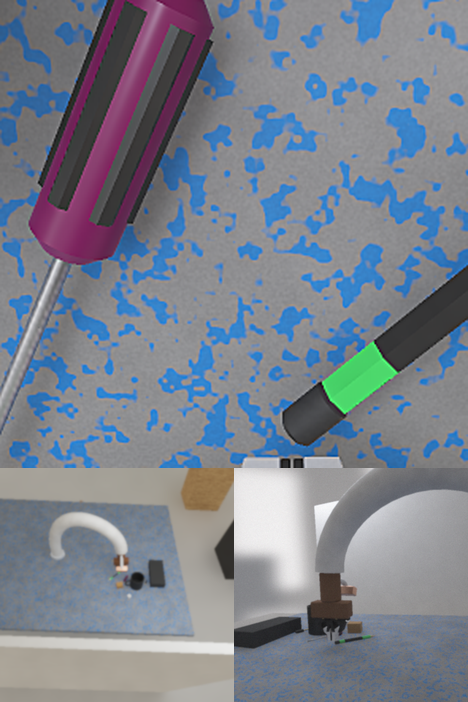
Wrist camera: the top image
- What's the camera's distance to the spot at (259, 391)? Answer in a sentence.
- In this image, the depth of the spot at (259, 391) is roughly 12.7 cm.
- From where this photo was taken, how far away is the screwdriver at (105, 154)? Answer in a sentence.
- The range from the camera to the screwdriver at (105, 154) is 9.9 cm.
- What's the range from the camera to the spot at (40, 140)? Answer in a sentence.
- The distance from the camera to the spot at (40, 140) is 11.6 cm.
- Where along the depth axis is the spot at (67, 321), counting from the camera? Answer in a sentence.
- The spot at (67, 321) appears at a camera distance of 12.7 cm.
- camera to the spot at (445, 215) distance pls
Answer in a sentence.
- The spot at (445, 215) is at a depth of 11.2 cm.
